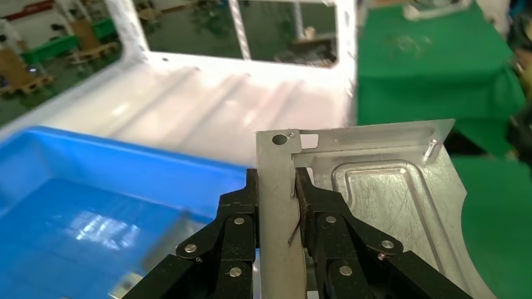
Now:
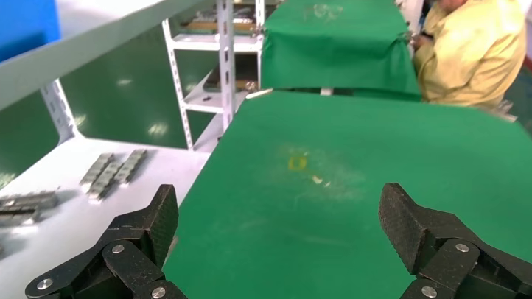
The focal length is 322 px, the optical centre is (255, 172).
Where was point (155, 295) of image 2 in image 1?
on the gripper
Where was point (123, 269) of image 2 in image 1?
on the gripper
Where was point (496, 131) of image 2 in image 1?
out of view
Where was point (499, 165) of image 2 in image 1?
out of view
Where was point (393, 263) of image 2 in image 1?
out of view
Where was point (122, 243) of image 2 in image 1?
on the gripper
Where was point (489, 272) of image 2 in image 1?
on the gripper
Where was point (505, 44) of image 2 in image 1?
out of view
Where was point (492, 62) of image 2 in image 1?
out of view
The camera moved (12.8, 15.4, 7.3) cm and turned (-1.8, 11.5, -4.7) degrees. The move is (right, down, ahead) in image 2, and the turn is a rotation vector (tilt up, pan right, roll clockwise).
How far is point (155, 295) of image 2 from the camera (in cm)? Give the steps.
Match in image 1: it moves with the camera, so can't triangulate
Depth: about 8.6 cm
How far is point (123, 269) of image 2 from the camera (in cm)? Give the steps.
Match in image 1: it moves with the camera, so can't triangulate
Depth: about 9.7 cm
